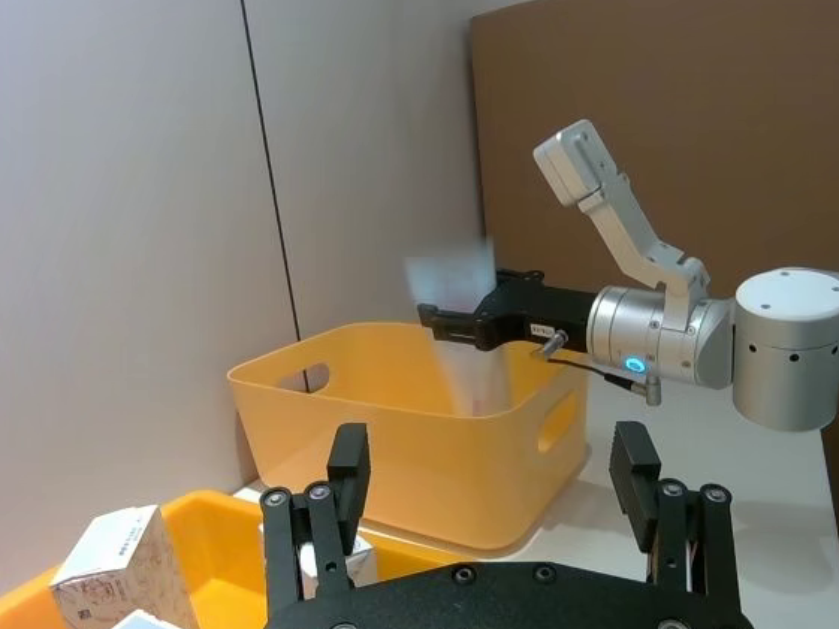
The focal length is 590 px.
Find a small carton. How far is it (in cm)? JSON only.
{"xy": [121, 568], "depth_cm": 28.4}
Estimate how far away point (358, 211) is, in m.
0.71
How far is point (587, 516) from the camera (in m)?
0.48
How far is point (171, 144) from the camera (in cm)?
48.4
